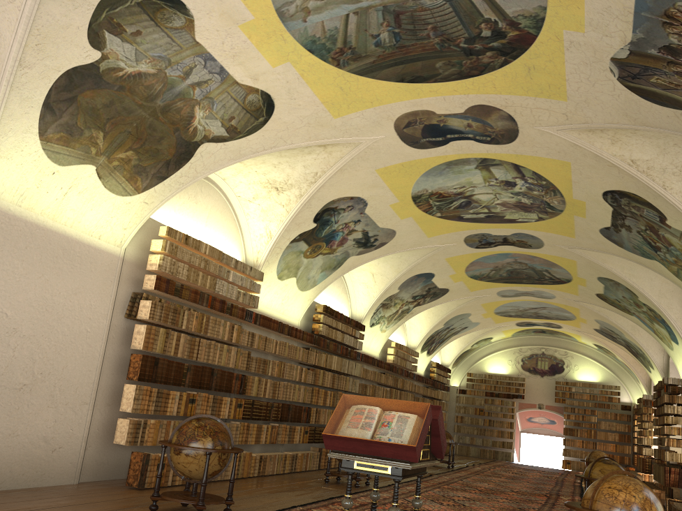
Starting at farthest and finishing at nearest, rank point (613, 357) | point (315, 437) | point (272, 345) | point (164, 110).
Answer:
point (613, 357)
point (315, 437)
point (272, 345)
point (164, 110)

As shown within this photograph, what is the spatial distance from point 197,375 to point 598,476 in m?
8.63

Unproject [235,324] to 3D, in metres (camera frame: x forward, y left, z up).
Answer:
(14.81, 2.53, -1.65)

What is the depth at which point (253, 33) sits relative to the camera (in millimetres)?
9459

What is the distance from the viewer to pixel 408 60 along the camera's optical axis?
10.3 metres

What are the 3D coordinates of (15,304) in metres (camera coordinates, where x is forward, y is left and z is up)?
(9.34, 4.94, -0.75)

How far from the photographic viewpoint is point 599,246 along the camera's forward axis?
17217 mm

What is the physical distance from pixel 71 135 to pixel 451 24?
237 inches

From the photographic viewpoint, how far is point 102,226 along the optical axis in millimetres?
10925

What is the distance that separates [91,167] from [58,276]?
1.86m

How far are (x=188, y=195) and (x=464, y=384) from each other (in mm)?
28370

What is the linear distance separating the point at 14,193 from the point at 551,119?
906 centimetres

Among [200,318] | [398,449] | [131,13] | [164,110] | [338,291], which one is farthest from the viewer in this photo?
[338,291]

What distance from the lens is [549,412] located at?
3589 cm

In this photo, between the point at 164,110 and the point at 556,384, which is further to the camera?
the point at 556,384

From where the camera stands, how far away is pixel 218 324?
529 inches

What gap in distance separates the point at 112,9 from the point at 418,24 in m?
4.37

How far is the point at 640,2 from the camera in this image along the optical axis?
743cm

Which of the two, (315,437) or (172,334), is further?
(315,437)

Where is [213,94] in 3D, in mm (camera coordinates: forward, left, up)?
(10475, 2144, 2713)

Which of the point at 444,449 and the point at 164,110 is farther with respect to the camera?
the point at 164,110

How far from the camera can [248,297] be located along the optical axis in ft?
48.1

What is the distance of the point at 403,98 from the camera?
11.5 metres
